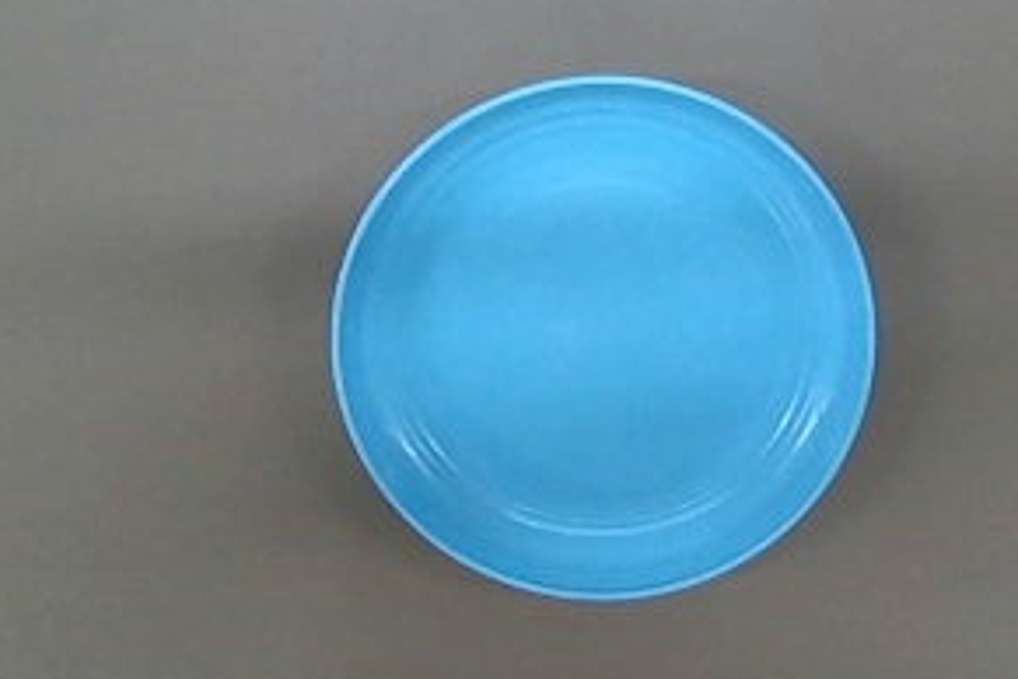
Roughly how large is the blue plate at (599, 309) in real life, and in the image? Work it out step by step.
Real size ≈ 19.6 cm
Opposite edges: (334, 337), (872, 337)
Apparent size = 872 − 334 = 538 px
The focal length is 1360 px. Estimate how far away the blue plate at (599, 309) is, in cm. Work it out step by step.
Depth = focal length × real size ÷ apparent size = 1360 × 19.6 ÷ 538 = 49.5 cm
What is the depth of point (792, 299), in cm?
50.6
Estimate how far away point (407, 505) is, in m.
0.51
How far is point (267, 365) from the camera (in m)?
0.52
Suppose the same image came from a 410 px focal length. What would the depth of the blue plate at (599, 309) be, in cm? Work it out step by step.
Depth = focal length × real size ÷ apparent size = 410 × 19.6 ÷ 538 = 14.9 cm
